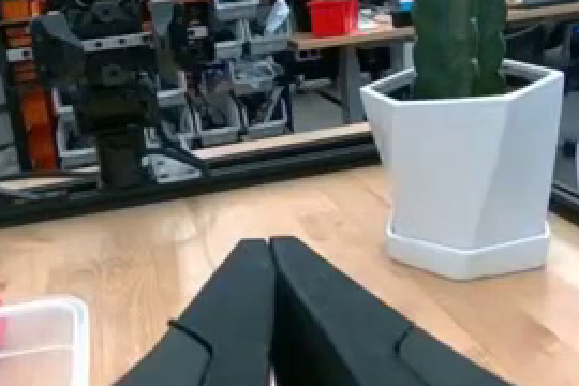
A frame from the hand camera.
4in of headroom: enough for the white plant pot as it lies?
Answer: no
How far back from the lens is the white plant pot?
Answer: 19.1in
